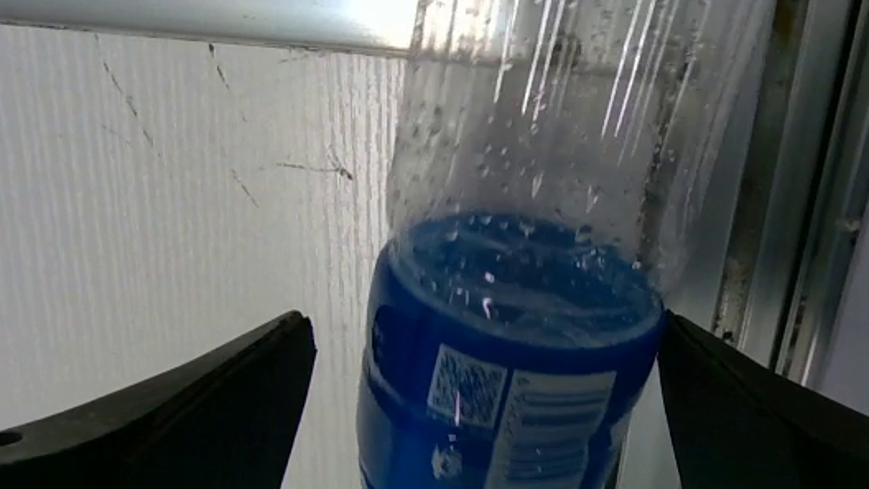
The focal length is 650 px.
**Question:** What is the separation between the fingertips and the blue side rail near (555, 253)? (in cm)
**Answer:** not in the image

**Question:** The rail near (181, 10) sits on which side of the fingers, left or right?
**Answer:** left

